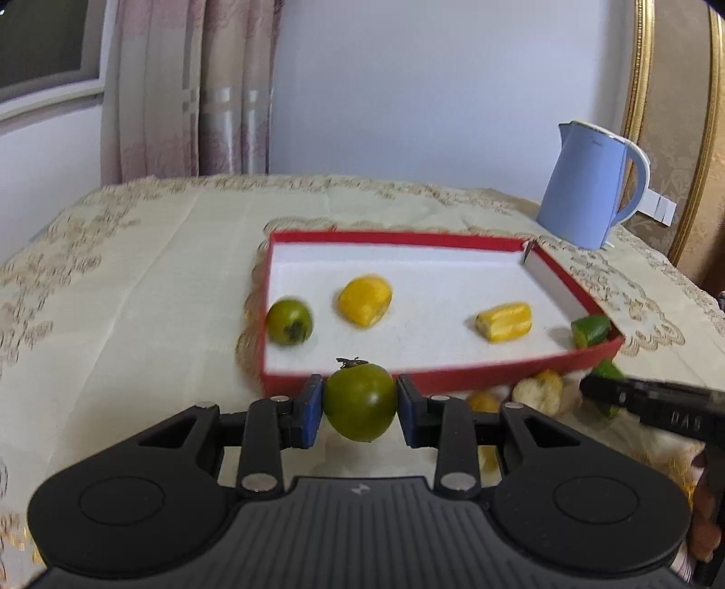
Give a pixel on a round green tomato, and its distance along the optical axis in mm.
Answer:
(360, 402), 129 mm

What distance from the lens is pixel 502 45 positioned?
82.6 cm

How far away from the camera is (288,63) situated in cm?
104.6

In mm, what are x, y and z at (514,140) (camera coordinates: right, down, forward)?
(545, -573, 1010)

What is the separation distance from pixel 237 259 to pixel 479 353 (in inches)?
10.03

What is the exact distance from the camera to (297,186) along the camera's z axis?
0.549 meters

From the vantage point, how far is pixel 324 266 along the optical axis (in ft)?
1.122

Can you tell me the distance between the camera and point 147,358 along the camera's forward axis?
0.213 meters

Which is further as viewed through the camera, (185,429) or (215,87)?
(215,87)

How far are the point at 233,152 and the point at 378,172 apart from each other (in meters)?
0.562

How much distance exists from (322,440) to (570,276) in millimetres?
314

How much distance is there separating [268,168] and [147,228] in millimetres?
978

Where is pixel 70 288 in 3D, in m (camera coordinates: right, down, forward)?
(-0.304, -0.015, 0.258)

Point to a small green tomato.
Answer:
(289, 321)

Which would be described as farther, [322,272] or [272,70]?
[272,70]

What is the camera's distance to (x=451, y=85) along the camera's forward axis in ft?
3.175

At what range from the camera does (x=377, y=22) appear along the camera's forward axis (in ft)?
2.967

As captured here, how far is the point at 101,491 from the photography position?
4.6 centimetres

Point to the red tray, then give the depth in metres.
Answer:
(499, 374), 0.217 metres

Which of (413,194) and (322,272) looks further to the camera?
(413,194)
